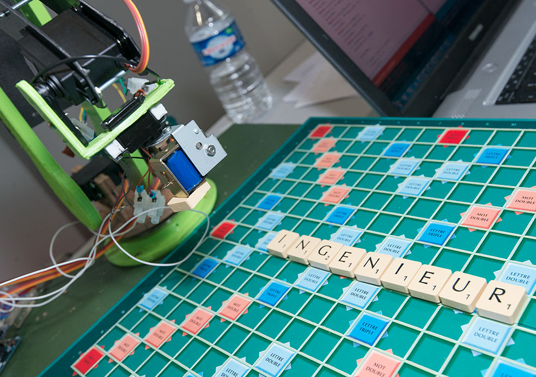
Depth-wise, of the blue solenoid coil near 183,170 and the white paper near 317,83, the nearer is the blue solenoid coil.
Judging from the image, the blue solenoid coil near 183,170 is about 2.9cm long.
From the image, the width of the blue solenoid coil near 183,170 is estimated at 1.6cm.
